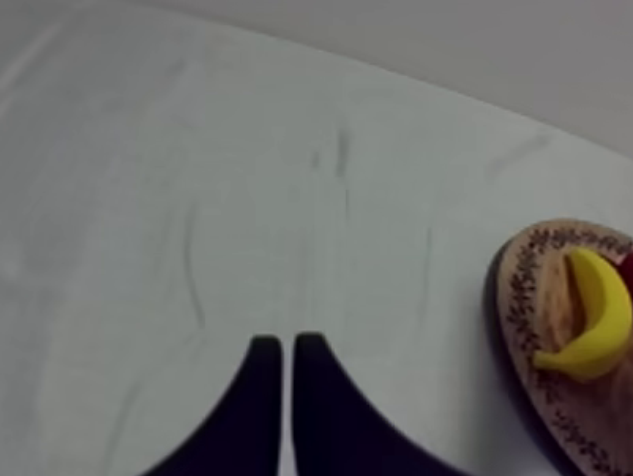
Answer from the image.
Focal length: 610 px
distance from pixel (496, 465) to pixel (206, 351)? Report lengths in mm. -> 182 millimetres.
Pixel (101, 168): less than 900 millimetres from camera? Return a boolean. -> True
Find the distance between pixel (335, 146) and the camera. Report lengths in mm. -> 521 millimetres.
Which has the larger distance to the camera, pixel (583, 215) or pixel (580, 128)? -> Pixel (580, 128).
I need to know: is pixel (496, 465) over 160 millimetres from the camera? Return a boolean. -> True
